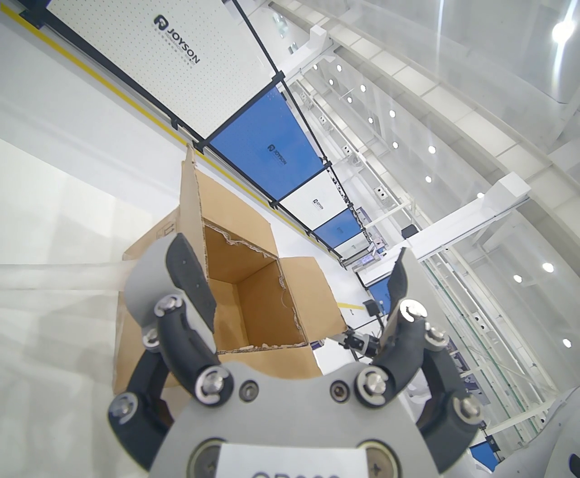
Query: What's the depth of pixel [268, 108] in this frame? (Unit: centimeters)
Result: 235.0 cm
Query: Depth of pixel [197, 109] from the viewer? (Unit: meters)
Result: 2.080 m
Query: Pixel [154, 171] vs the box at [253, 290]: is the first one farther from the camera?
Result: Yep
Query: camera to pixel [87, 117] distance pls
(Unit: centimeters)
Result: 127.7 cm
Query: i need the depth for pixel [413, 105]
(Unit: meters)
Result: 5.502 m
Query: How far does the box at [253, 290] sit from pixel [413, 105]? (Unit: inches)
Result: 272.7 in
